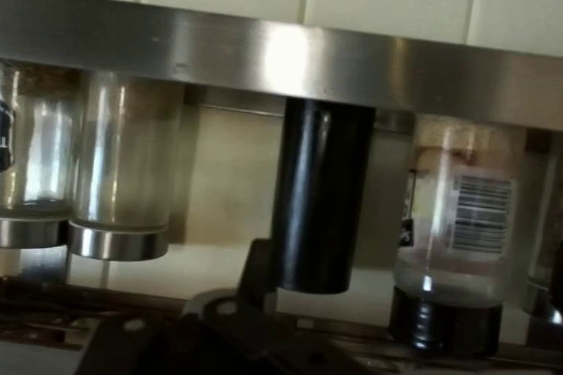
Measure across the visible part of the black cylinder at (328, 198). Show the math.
True size ≈ 3.8 cm
Edges: (275, 192), (360, 203)
Apparent size = √((360 − 275)² + (203 − 192)²) = 86 px
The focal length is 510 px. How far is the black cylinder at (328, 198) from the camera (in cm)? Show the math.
Distance = focal length × true size ÷ apparent size = 510 × 3.8 ÷ 86 = 22.5 cm
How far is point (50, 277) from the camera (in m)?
0.271
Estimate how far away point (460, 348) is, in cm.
19.5
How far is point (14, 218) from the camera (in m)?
0.227
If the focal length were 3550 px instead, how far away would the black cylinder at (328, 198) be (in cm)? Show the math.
Distance = focal length × true size ÷ apparent size = 3550 × 3.8 ÷ 86 = 156.9 cm
